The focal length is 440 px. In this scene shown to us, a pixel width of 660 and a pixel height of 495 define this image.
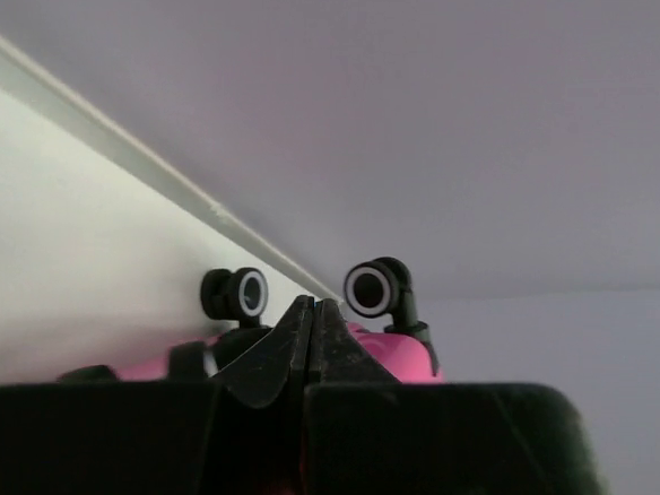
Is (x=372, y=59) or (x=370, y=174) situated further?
(x=370, y=174)

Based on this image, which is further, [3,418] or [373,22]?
[373,22]

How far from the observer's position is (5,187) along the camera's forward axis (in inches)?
9.80

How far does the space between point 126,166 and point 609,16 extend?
1.104ft

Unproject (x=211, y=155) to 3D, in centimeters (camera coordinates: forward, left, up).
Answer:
(39.5, 10.5, 8.2)

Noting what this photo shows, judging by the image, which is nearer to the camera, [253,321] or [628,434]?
[253,321]

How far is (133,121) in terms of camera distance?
1.139 ft

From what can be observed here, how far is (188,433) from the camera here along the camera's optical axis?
0.105ft

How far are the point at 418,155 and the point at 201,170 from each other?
202mm

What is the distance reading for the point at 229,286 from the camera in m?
0.426

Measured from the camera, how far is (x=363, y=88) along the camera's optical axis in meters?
0.306

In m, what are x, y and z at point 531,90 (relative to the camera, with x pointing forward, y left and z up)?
(0.302, -0.139, 0.108)

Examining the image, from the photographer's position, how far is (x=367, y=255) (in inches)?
25.82

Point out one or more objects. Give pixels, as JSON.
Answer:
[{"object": "pink shell", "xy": [404, 353]}]

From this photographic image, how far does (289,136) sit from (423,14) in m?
0.154

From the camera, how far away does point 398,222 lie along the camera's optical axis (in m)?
0.540

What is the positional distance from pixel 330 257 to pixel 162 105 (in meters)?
0.379

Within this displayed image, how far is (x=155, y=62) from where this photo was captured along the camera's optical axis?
0.286 meters
